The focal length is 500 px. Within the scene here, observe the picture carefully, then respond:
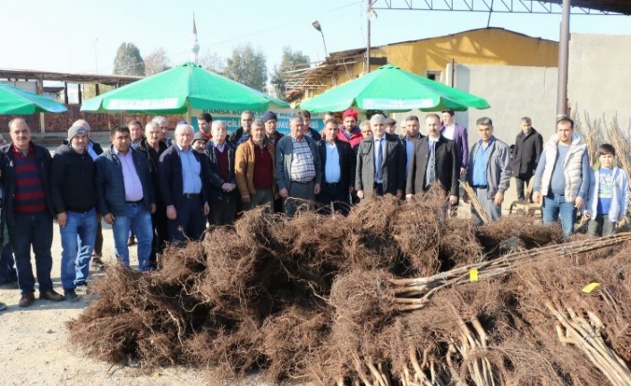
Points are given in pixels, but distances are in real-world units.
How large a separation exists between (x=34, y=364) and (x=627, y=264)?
457 centimetres

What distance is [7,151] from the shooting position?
16.6ft

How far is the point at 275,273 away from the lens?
3928mm

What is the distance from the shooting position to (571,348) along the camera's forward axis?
2963mm

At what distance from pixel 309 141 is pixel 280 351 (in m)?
3.00

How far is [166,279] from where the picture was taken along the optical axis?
3.89 m

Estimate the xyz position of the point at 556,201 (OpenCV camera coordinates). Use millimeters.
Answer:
(2887, 97, 6020)

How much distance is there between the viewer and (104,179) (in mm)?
5344

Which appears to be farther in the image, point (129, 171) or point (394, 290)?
point (129, 171)

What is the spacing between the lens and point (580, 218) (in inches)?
270

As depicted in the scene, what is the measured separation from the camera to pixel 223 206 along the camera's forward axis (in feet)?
20.1

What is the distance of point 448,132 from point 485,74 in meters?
4.56

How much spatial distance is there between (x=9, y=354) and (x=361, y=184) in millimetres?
4010

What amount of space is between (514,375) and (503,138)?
34.4ft

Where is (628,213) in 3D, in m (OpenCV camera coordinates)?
(4.69, 0.31, 7.52)

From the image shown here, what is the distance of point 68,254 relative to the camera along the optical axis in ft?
17.3

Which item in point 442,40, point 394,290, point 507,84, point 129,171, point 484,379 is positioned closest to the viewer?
point 484,379

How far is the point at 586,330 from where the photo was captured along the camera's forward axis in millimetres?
2990

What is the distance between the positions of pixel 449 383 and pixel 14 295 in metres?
4.83

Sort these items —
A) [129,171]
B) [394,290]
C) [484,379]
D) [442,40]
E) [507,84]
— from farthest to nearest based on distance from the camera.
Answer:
[442,40] → [507,84] → [129,171] → [394,290] → [484,379]

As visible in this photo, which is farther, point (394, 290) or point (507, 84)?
point (507, 84)

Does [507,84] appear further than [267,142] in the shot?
Yes

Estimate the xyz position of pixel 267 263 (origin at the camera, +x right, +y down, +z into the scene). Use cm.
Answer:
(-37, 54, 386)
